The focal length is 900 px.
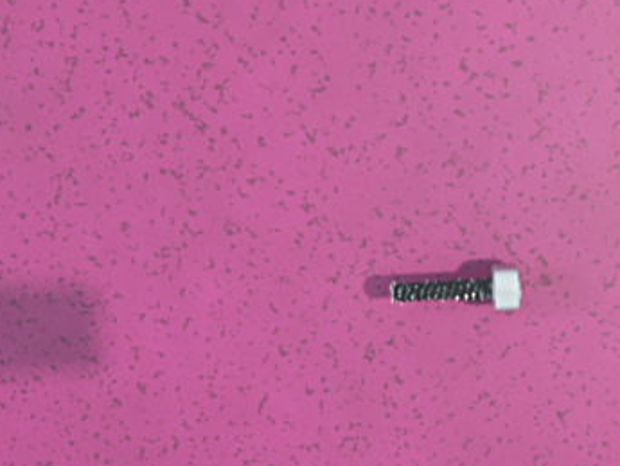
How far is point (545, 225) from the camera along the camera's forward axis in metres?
0.210

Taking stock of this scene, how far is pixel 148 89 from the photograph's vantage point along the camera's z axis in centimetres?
21.3

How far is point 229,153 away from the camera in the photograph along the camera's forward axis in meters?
0.214

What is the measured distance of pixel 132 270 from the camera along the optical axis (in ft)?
0.732

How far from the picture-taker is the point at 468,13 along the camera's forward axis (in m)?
0.202

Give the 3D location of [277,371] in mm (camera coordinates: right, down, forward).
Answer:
(-8, 35, 225)

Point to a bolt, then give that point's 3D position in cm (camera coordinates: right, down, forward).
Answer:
[466,288], at (3.6, 1.3, 20.7)

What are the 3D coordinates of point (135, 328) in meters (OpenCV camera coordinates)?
(-0.043, 0.024, 0.226)

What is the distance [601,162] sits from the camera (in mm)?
206

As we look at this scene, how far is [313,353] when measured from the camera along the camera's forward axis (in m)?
0.223

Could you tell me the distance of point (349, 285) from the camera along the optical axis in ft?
0.716
